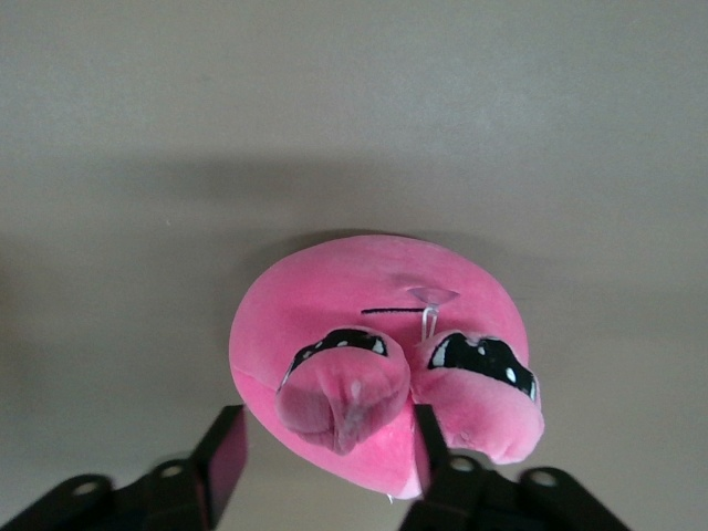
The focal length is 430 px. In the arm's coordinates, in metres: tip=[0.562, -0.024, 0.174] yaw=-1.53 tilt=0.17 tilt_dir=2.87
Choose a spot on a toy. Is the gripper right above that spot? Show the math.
Toy: at (371, 343)
Going straight down, the gripper lands at: (328, 423)
Gap right in the image: about 0.016 m
Gap up in the image: about 0.025 m
Image right, in the arm's axes = (cos(yaw), sin(yaw)) = (cos(-1.53), sin(-1.53)) = (0.041, -0.999)
Image up, in the arm's axes = (-sin(yaw), cos(yaw)) = (0.999, 0.041)
Move = gap right * image right + gap up * image up = 0.016 * (0.041, -0.999) + 0.025 * (0.999, 0.041) = (0.026, -0.015) m
Goal = tip + move = (0.562, -0.024) + (0.026, -0.015) = (0.588, -0.039) m
Length of the move = sqrt(0.026^2 + (-0.015)^2) = 0.030 m
Lined up (within 0.02 m)? 0.030 >= 0.02, so no
